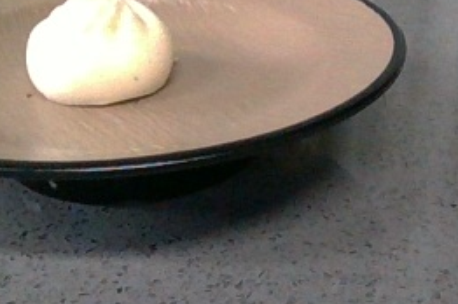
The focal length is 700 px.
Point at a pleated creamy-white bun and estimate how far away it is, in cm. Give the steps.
Location: (102, 49)
Opposite edges: (27, 48), (172, 48)
Size in the image = 172 - 27 = 145 px
Physical size ≈ 5.7 cm
Depth = focal length * physical size / size in the image = 700 * 5.7 / 145 = 27.5 cm
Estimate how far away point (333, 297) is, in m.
0.22
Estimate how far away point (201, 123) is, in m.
0.28
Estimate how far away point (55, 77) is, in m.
0.27
